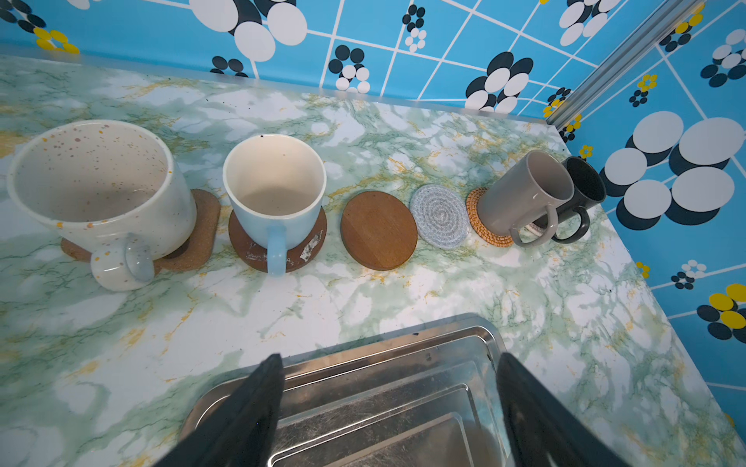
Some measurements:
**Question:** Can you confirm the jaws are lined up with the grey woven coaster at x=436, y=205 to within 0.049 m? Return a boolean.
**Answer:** False

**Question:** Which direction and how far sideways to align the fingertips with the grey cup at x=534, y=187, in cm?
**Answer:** right: 19.3

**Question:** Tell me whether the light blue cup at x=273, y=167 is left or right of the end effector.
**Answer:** left

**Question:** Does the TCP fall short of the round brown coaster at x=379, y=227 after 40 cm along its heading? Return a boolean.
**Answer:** False

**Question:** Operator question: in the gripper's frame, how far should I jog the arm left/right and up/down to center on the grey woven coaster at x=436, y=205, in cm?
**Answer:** right: 8.0, down: 8.4

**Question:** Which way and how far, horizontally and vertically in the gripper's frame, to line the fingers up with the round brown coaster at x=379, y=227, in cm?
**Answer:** left: 0.9, down: 8.5

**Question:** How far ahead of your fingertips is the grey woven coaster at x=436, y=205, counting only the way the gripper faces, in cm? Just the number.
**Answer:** 31.8

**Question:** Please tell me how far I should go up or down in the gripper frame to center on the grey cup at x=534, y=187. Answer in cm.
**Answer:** down: 3.4

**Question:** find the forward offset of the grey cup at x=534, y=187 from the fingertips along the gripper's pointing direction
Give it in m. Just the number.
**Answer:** 0.257

